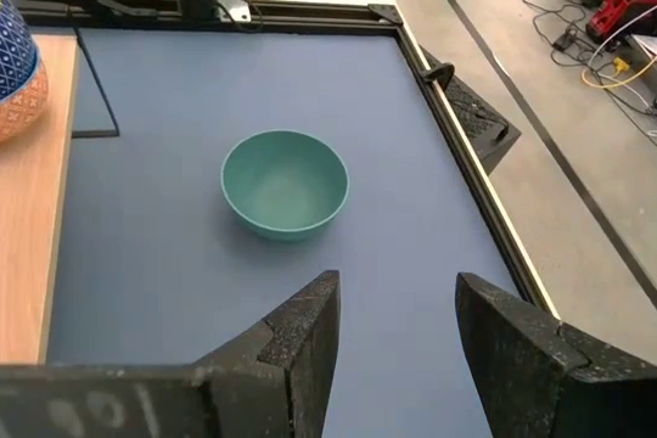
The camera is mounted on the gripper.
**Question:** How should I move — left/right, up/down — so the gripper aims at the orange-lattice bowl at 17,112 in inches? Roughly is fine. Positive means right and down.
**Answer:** [-11, -1]

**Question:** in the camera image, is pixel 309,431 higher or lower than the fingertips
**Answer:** lower

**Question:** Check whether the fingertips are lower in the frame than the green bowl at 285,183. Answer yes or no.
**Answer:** yes

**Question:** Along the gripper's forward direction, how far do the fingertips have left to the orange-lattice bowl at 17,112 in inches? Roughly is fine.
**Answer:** 8

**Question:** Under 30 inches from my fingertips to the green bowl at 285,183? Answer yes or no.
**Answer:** yes

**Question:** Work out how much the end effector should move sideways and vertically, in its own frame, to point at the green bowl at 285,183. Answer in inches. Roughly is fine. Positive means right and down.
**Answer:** [-5, 3]

